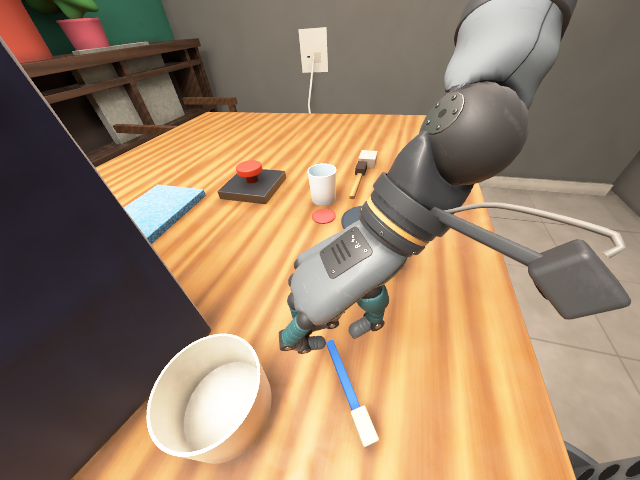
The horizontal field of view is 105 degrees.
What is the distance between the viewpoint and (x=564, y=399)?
91.9cm

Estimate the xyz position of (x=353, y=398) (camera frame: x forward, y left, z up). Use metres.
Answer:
(0.298, -0.040, -0.190)

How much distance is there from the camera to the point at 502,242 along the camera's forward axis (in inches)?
5.13

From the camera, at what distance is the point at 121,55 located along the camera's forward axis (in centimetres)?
131.3

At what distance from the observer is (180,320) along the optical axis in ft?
1.074

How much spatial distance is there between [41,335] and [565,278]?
0.356 metres

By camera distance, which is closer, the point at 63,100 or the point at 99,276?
the point at 99,276

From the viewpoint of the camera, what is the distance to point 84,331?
235mm

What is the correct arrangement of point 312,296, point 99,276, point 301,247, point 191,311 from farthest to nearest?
point 301,247, point 191,311, point 99,276, point 312,296

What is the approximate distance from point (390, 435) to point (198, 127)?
1324 mm

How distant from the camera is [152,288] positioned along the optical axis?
0.924 ft

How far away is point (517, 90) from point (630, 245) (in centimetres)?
212.8

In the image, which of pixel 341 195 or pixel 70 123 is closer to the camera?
pixel 341 195

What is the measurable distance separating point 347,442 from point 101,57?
72.92 inches

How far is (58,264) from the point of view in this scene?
20.6cm

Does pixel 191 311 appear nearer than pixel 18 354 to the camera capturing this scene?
No

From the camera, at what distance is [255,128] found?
109.5 cm

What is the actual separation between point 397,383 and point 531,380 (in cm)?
16.5

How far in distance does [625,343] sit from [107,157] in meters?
2.609

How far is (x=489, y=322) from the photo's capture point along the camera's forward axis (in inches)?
14.45

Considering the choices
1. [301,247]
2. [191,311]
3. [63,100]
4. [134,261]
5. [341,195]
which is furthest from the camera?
[63,100]

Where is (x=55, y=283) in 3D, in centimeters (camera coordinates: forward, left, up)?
(20.8, 22.1, -3.6)

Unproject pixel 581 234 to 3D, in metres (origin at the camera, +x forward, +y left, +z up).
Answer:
(1.535, -1.619, 0.034)
